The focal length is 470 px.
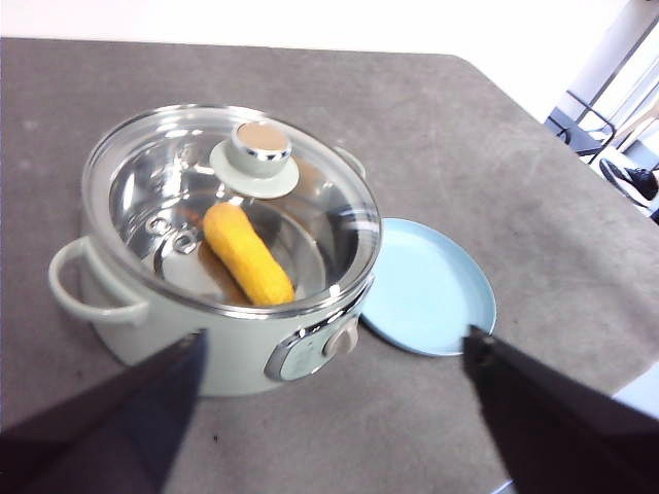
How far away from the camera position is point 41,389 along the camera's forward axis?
369 millimetres

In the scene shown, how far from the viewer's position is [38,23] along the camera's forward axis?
0.664 meters

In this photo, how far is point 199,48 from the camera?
79.3 centimetres

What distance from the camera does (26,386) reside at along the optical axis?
1.206 ft

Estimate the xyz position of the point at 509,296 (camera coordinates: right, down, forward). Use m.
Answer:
(0.224, 0.064, 0.611)

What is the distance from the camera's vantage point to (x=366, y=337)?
49.5cm

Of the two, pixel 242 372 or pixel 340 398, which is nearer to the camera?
pixel 242 372

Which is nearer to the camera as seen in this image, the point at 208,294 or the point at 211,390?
the point at 211,390

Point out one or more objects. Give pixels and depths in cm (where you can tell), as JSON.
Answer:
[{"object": "yellow corn", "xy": [248, 254], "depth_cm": 41.3}, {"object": "lid", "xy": [232, 206], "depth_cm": 45.1}, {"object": "steamer", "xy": [207, 341]}]

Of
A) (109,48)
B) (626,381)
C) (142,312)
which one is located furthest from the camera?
(109,48)

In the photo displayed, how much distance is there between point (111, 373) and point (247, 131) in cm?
23.3

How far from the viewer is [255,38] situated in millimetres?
860

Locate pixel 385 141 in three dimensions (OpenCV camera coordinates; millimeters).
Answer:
(81, -177, 780)

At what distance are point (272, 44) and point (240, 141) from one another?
2.075ft

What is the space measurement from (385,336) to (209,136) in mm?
267

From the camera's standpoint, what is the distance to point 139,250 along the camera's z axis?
1.341 ft

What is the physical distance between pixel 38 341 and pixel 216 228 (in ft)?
0.568

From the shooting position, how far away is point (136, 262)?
31.0cm
